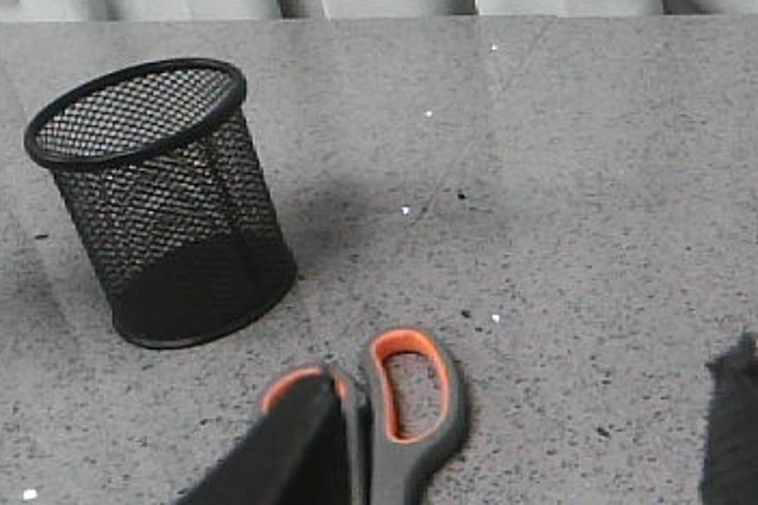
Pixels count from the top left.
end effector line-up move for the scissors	left: 4.4 cm, down: 15.4 cm
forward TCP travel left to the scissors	20.3 cm
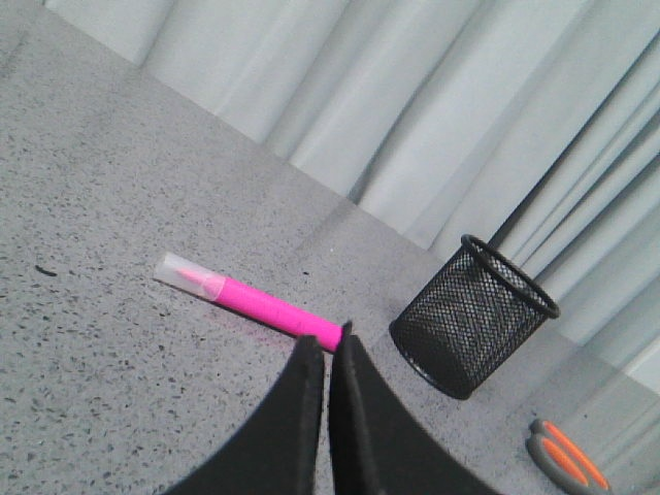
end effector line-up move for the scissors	right: 17.0 cm, down: 22.0 cm
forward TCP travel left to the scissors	20.2 cm
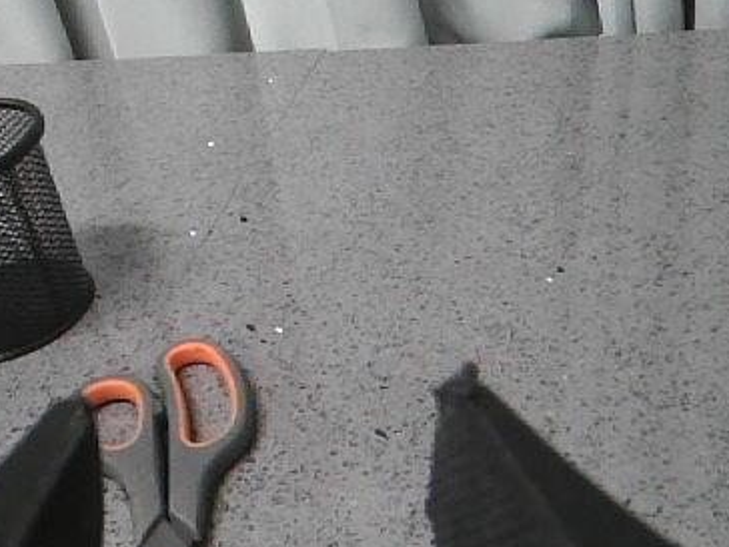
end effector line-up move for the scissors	left: 3.4 cm, down: 15.4 cm
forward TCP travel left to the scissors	20.8 cm
